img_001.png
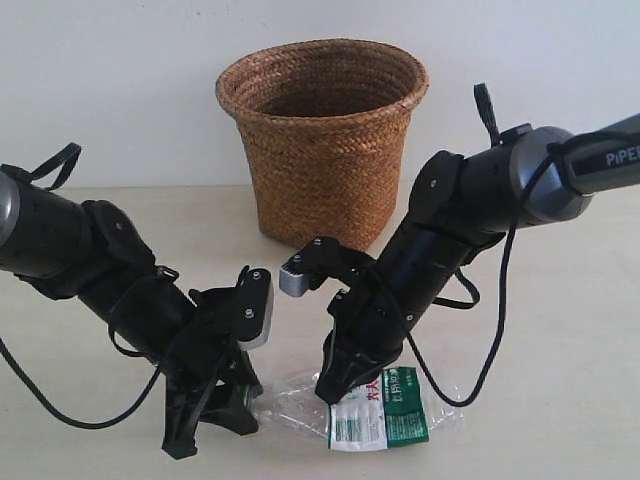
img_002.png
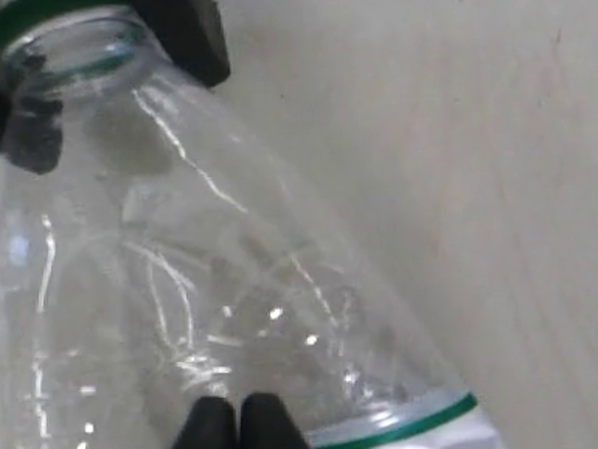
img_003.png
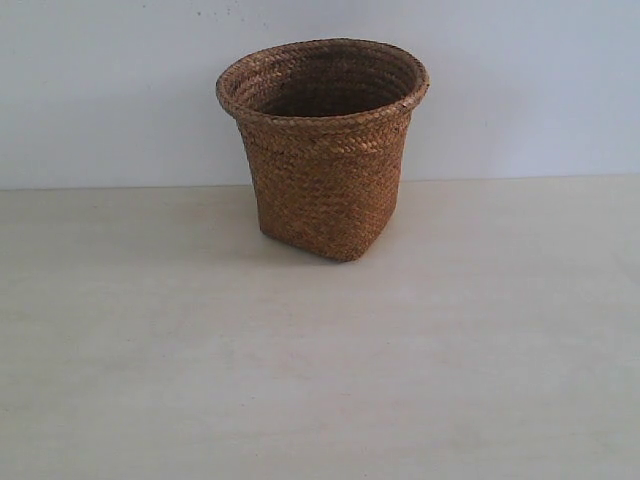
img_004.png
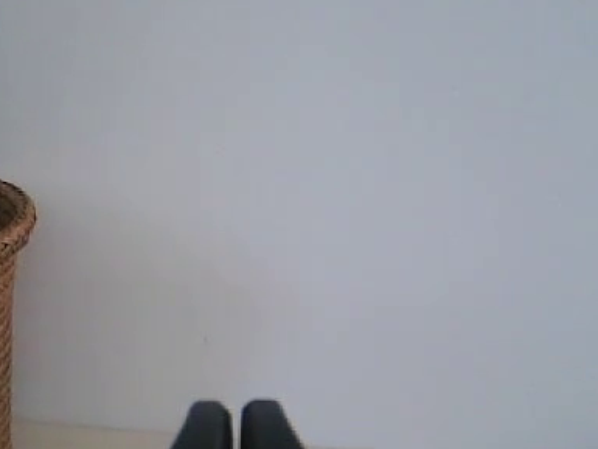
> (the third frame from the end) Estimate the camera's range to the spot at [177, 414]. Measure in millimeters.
150
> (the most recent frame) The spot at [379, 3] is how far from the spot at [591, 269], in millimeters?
297
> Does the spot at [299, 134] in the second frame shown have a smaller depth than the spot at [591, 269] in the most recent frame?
yep
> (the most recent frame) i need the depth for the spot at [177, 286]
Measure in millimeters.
690
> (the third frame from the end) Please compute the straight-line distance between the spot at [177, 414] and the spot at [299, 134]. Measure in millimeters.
61
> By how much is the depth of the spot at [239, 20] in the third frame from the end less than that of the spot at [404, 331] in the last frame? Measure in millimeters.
549
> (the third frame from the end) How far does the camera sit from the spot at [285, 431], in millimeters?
102
